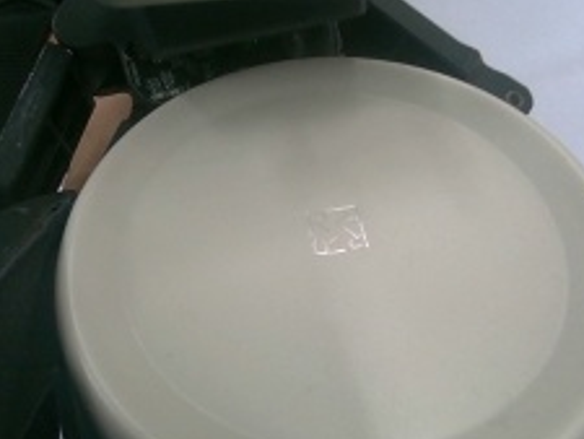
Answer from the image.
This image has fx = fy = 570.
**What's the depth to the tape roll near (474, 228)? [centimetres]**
no tape roll in view

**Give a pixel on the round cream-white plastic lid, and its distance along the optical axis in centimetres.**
(349, 289), 7.5 cm

